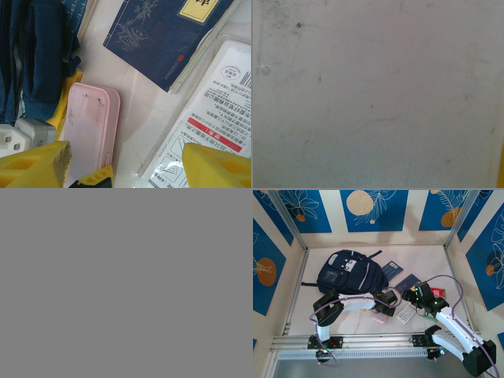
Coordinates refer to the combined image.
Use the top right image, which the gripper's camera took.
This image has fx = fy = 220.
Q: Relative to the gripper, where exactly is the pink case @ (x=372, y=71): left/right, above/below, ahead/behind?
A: 0.0 centimetres right, 4.1 centimetres up and 1.0 centimetres back.
